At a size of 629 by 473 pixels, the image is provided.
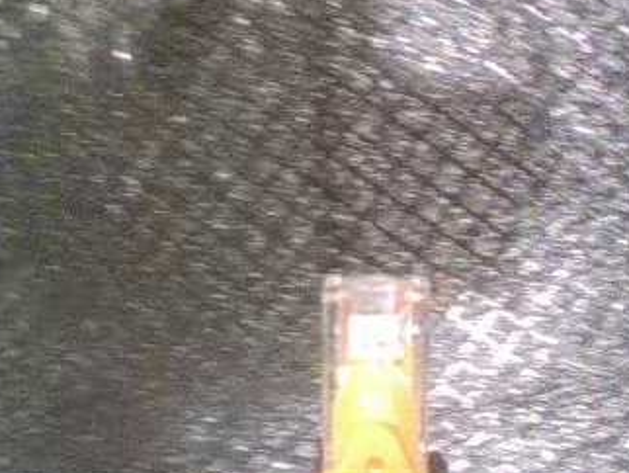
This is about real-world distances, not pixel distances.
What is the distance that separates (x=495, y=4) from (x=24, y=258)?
146 mm

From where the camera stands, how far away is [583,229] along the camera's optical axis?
32.3cm

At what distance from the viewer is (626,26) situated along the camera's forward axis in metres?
0.313

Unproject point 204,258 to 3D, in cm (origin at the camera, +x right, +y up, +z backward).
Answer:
(-3.0, -0.6, -33.2)

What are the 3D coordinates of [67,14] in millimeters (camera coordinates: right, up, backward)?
(-66, 59, -324)

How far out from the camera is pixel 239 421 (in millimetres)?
337

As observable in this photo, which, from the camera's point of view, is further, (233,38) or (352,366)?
(233,38)

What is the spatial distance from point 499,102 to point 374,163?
3.8 cm

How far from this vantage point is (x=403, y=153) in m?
0.323

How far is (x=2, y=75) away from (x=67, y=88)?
17 millimetres

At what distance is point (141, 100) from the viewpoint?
32.6 cm

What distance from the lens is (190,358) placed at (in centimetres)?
33.6

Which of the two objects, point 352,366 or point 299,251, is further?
point 299,251

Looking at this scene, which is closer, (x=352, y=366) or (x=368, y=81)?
(x=352, y=366)

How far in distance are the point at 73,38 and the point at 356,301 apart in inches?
8.55

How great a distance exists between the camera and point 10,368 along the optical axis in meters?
0.340

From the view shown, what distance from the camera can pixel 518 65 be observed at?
31.7 cm
